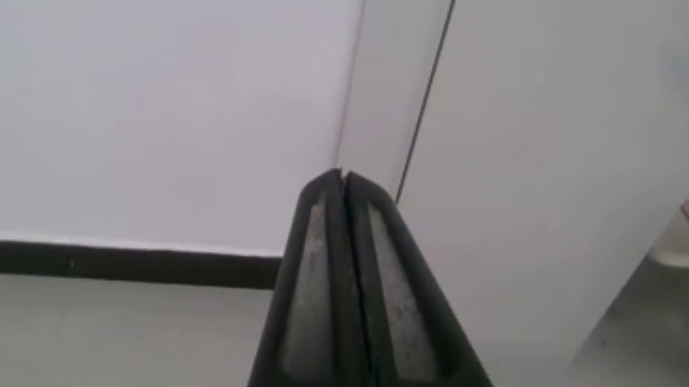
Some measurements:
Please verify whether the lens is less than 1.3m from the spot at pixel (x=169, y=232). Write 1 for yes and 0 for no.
1
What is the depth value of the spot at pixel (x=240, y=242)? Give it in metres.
approx. 1.00m
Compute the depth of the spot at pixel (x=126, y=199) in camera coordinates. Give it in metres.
approx. 0.91m
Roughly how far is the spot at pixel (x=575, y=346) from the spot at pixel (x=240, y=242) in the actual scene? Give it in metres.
approx. 0.52m
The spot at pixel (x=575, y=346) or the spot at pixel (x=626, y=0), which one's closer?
the spot at pixel (x=626, y=0)
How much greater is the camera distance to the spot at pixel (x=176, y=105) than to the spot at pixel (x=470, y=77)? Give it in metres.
approx. 0.33m
